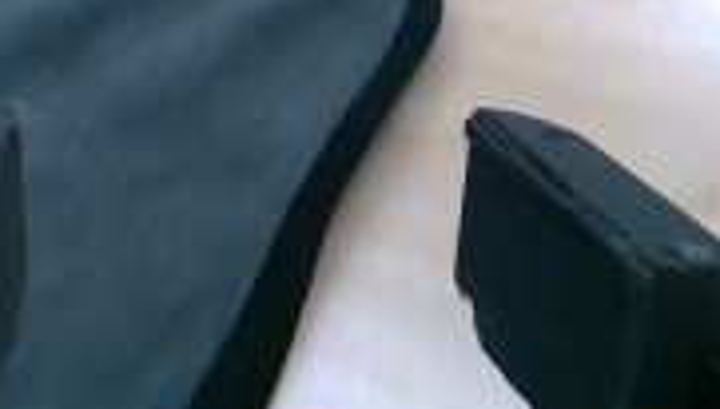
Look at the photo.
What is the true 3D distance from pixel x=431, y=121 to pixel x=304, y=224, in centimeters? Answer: 4 cm
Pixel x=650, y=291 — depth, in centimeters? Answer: 8 cm
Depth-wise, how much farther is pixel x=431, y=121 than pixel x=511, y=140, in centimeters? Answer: 13 cm
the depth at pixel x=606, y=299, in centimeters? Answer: 8 cm
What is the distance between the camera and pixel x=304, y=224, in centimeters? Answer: 21 cm
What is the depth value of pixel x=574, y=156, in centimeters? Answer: 9 cm
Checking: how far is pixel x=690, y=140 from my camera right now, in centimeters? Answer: 22 cm
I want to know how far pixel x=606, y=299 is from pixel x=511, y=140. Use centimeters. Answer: 2 cm
